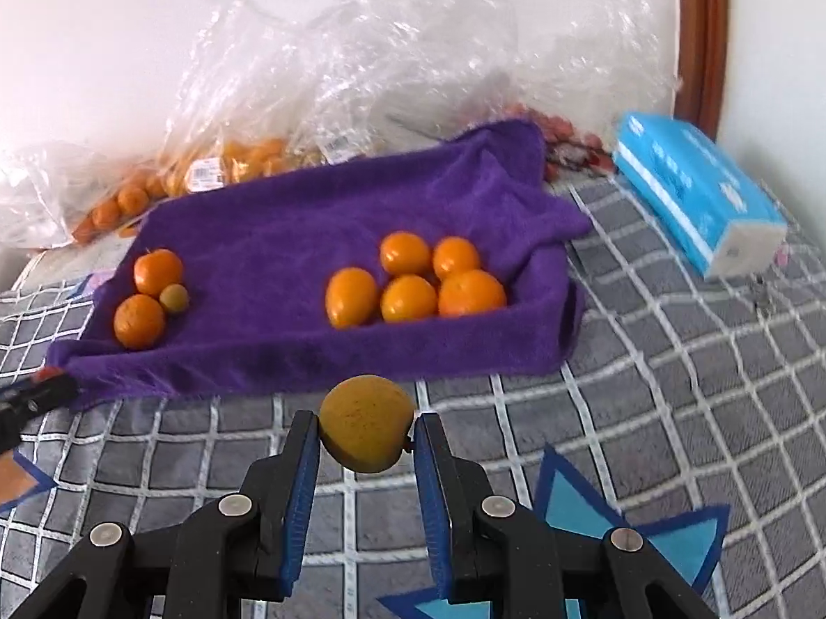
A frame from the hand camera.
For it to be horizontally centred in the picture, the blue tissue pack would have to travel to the left.
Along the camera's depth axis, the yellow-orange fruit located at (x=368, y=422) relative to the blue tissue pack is closer.
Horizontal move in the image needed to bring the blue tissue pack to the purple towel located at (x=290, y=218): left.
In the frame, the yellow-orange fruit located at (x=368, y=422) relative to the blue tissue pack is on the left.
